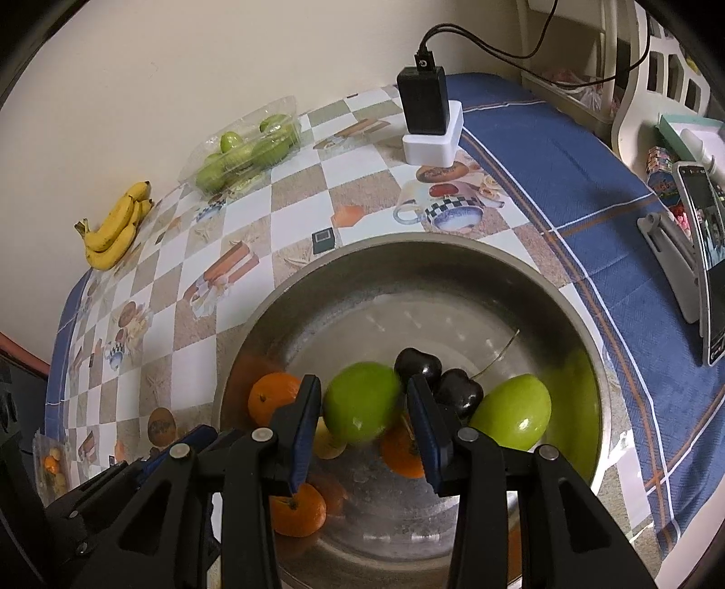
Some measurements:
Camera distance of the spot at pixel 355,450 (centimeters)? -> 15.8
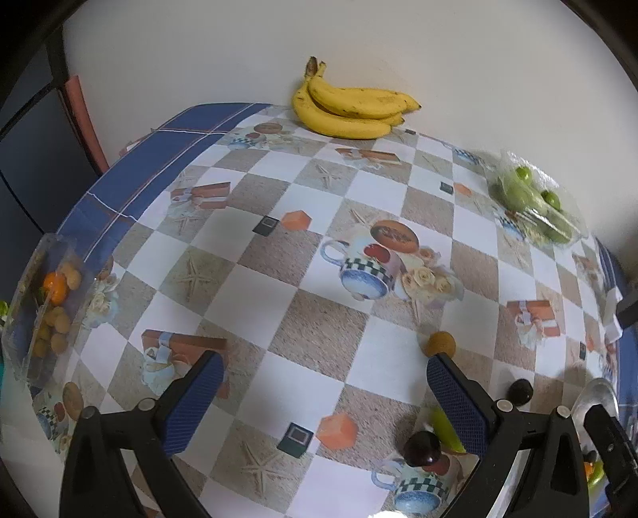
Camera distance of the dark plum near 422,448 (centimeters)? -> 13.5
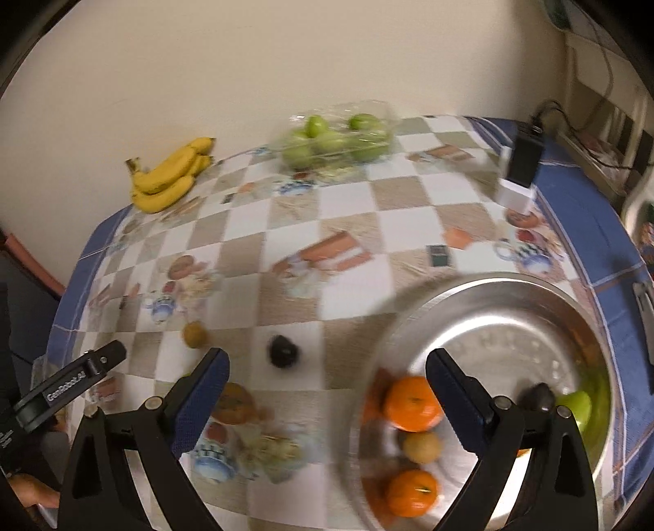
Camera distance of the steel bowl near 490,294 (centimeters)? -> 17.2
